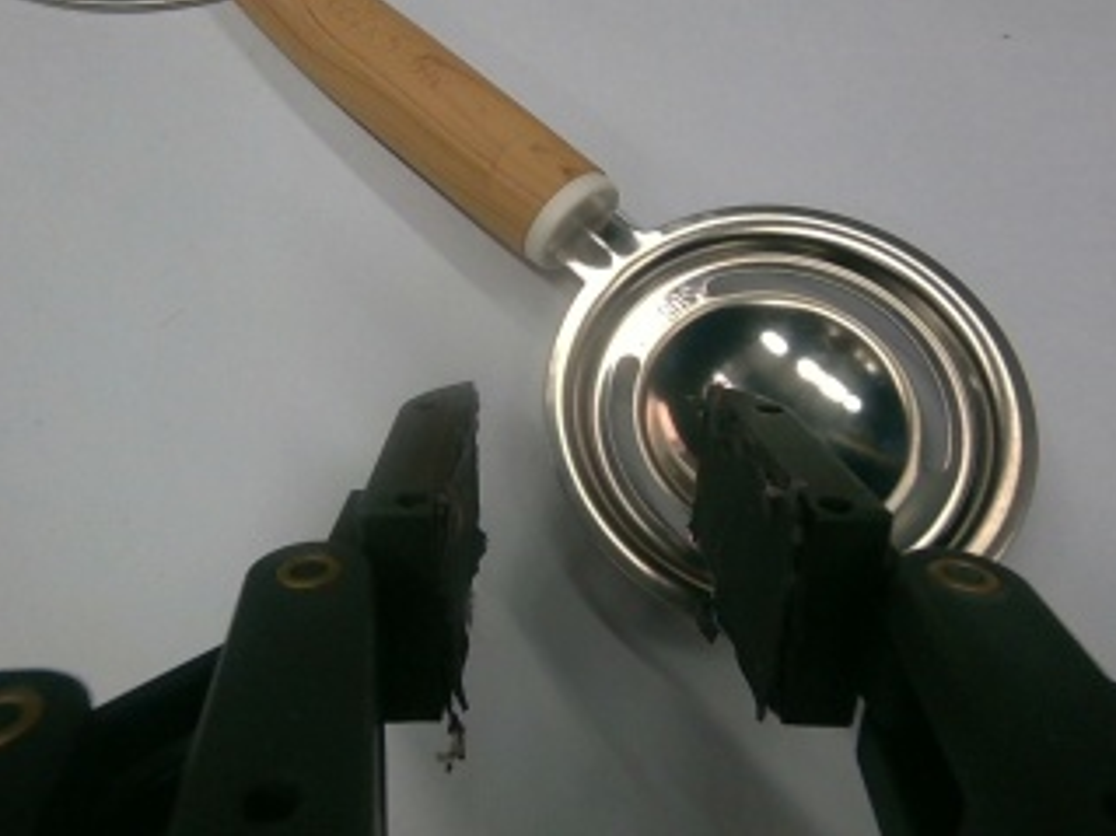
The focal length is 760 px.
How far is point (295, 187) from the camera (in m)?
0.157
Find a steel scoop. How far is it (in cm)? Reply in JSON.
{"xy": [827, 348], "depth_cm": 12.3}
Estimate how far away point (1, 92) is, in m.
0.173
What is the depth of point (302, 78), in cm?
16.9
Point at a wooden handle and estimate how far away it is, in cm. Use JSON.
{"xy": [418, 103], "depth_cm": 13.9}
